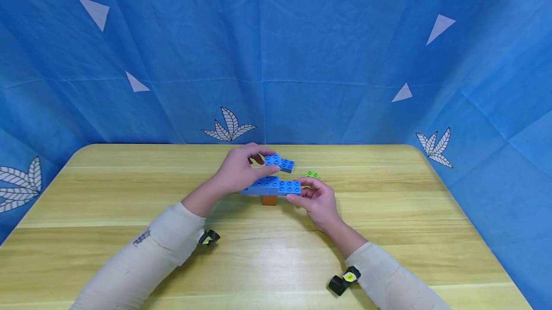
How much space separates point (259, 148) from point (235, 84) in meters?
0.19

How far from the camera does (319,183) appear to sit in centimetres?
45.4

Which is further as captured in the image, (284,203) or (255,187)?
(284,203)

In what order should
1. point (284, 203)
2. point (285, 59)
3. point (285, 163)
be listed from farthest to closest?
point (285, 163) → point (284, 203) → point (285, 59)

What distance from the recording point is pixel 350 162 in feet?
1.97

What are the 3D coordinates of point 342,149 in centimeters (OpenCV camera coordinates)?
(21.1, -1.8, 65.3)

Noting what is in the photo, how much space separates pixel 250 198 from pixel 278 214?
8.1cm

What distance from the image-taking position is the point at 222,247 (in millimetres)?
426

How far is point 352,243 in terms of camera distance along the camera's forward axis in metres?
0.39

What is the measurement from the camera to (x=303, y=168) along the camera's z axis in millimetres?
577

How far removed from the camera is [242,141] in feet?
2.06

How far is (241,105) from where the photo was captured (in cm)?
52.9

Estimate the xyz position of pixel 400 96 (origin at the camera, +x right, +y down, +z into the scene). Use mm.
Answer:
(297, -154, 494)

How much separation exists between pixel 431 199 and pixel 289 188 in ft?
1.23

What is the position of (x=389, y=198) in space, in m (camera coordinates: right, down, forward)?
(0.289, 0.122, 0.523)

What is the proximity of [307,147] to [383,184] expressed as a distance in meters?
0.24

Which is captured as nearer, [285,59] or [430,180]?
[285,59]

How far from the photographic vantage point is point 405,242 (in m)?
0.45

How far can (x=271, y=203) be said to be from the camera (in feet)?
1.65

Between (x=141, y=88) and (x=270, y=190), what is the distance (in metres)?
0.39

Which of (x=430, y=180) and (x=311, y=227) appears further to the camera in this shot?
(x=430, y=180)

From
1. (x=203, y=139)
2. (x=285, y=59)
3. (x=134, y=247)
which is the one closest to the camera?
(x=134, y=247)

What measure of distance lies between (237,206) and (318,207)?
193 millimetres
